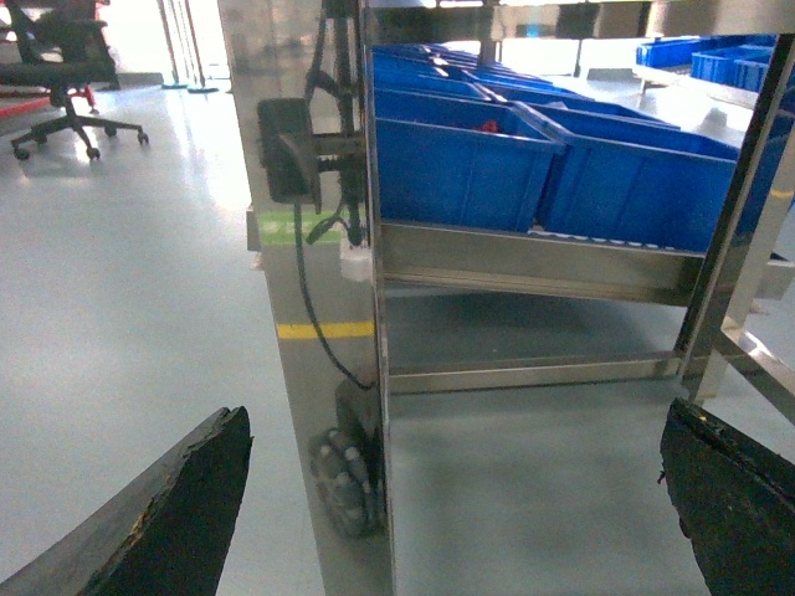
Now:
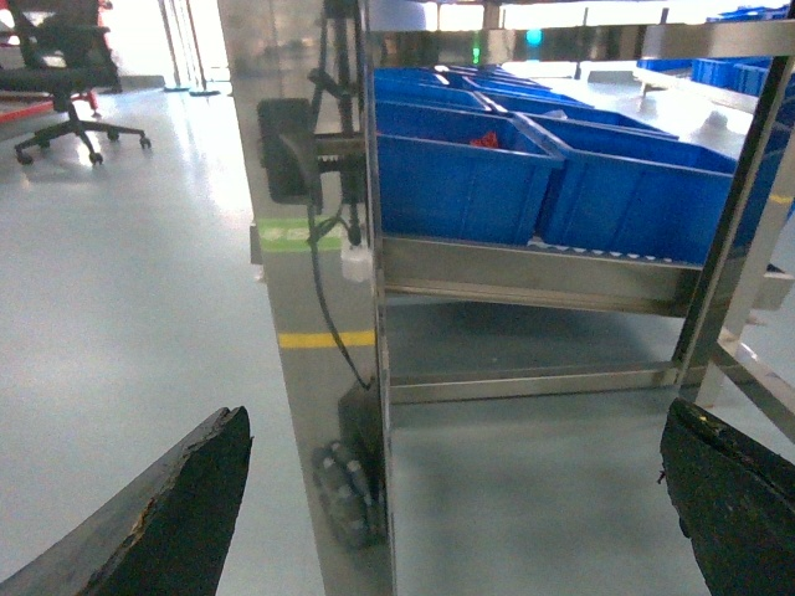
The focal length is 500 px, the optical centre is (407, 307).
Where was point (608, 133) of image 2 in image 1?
[608, 122]
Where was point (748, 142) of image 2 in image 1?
[750, 130]
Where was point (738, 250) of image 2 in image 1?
[741, 238]
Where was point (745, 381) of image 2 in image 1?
[750, 371]
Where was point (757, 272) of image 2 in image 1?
[760, 261]
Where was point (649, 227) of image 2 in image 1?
[650, 215]
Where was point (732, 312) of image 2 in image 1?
[735, 300]
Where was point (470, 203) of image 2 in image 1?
[470, 189]
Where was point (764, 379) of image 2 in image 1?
[770, 367]
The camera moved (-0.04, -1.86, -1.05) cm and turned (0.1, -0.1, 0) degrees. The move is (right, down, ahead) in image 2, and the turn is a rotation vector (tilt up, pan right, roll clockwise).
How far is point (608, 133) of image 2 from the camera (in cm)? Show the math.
Same point in image 1: (608, 122)
Lens distortion: small
Without the rotation = (608, 122) rotated by (-0.1, 0.1, 0) degrees = (609, 123)
Disparity in y = 123 - 133 = -10 px
Pixels from centre = 123 - 307 = -184 px
Depth = (focal length × move down - pixels from centre × move ahead) / disparity = (500 × (-1.86) - (-184) × (-1.05)) / (-10) = (-930 - 193.2) / (-10) = -1123.2 / (-10) = 112.3 cm
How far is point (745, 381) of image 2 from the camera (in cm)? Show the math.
Same point in image 1: (750, 371)
Lens distortion: small
Without the rotation = (750, 371) rotated by (-0.1, 0.1, 0) degrees = (751, 372)
Disparity in y = 372 - 381 = -9 px, too small to triangulate
Depth by eye ≈ 76.0 cm
